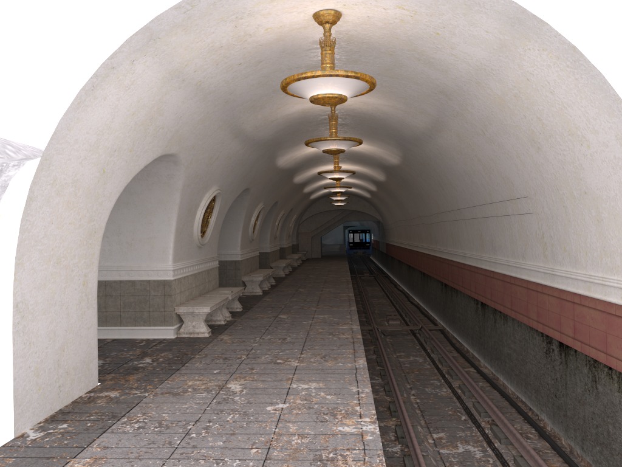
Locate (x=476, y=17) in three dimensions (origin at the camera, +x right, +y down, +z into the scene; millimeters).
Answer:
(1523, -1981, 4957)

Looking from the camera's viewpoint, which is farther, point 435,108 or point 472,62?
point 435,108

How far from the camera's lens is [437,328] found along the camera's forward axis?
577 inches

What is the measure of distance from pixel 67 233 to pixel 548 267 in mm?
5869

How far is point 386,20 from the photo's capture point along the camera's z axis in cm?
568

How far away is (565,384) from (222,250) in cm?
1001

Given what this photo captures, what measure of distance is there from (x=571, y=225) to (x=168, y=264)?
20.0ft

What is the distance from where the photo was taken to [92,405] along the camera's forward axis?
18.1 ft

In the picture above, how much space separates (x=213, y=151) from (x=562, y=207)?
5377mm

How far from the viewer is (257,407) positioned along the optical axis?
5371mm

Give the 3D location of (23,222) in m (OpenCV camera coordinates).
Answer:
(-2.50, -0.10, 4.68)

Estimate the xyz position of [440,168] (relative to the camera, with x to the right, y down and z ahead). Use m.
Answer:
(2.72, -1.36, 11.29)

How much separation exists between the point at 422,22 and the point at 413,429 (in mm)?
5106

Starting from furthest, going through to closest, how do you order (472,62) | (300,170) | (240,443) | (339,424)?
(300,170), (472,62), (339,424), (240,443)

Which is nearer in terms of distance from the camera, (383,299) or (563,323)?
(563,323)

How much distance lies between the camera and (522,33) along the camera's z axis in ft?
15.6

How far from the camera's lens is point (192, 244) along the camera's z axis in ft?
33.4

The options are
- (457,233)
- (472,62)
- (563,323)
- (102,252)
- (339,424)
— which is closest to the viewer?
(339,424)

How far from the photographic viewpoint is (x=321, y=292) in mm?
15288

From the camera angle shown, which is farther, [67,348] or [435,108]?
[435,108]

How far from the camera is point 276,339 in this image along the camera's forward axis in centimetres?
878

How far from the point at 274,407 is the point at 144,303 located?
441 cm

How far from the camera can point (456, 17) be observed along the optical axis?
16.8 feet
